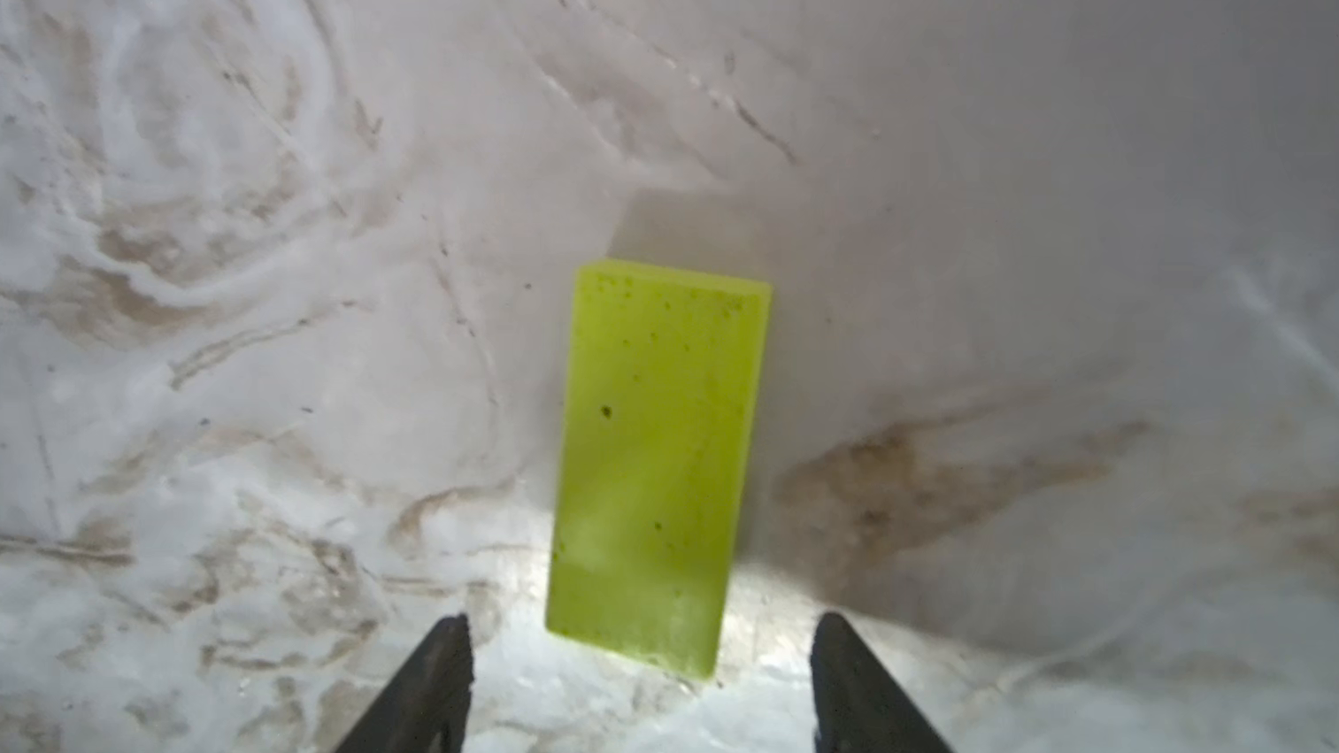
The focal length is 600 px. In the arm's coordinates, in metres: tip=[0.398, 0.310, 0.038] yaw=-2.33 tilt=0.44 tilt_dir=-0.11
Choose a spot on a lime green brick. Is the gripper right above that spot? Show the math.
Lime green brick: pixel (657, 466)
Where the gripper would land: (646, 649)
Offset right in the picture ≈ 0.002 m
Offset up in the picture ≈ 0.028 m
Picture right, in the arm's axes = (cos(yaw), sin(yaw)) = (cos(-2.33), sin(-2.33)) = (-0.688, -0.725)
Picture up, in the arm's axes = (-sin(yaw), cos(yaw)) = (0.725, -0.688)
Move = offset right × picture right + offset up × picture up = 0.002 × (-0.688, -0.725) + 0.028 × (0.725, -0.688) = (0.019, -0.021) m
New position = tip + move = (0.398, 0.310) + (0.019, -0.021) = (0.417, 0.289) m
Distance to move = √(0.019² + (-0.021)²) = 0.028 m
Lined up (within 0.02 m)? 0.028 ≥ 0.02, so no
